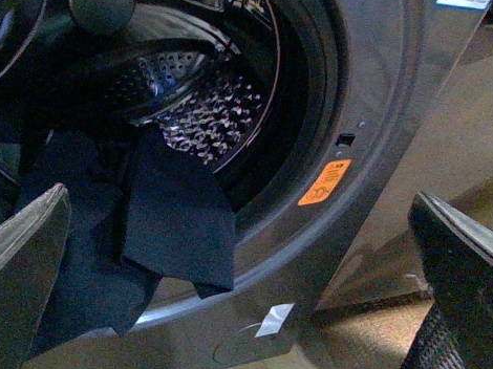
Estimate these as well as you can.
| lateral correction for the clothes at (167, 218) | left |
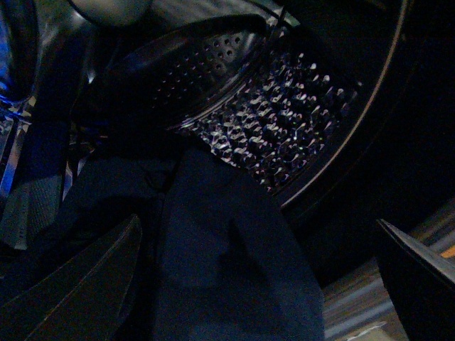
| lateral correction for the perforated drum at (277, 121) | right |
